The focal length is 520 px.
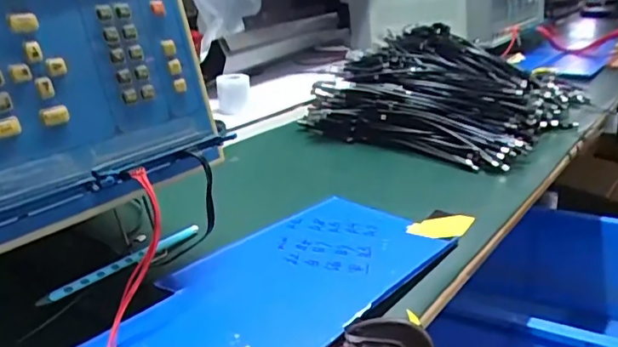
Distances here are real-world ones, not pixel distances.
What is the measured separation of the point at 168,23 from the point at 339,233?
23.2 cm

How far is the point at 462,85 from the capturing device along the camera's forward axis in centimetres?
73.9

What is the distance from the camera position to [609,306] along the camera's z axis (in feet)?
2.772

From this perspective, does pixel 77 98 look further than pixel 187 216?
No

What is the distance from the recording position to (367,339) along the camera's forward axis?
1.110 feet

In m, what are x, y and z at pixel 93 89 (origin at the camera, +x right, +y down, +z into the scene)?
(-0.149, -0.058, 0.359)

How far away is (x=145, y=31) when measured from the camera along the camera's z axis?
390 mm

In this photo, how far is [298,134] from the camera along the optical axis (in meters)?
0.788

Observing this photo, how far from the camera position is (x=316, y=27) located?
57.87 inches

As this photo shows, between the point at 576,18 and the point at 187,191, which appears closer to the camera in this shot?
the point at 187,191

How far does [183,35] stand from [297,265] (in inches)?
8.11

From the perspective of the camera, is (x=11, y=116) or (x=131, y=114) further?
(x=131, y=114)

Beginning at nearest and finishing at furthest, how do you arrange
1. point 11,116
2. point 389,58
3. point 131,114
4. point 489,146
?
point 11,116 → point 131,114 → point 489,146 → point 389,58

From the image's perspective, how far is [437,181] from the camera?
0.632 m

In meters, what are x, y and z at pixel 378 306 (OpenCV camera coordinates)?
(0.050, 0.097, 0.378)

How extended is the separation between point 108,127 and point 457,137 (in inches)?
17.85

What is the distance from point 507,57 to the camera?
1340mm

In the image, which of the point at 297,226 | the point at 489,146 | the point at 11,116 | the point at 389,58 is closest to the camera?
the point at 11,116

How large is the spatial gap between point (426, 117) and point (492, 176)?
12.9cm

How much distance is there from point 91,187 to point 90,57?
94mm

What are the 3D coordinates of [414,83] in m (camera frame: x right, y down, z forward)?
(0.151, -0.128, 0.743)

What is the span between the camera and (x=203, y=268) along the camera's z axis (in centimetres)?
42.2

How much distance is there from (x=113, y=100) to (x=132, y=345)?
6.61 inches
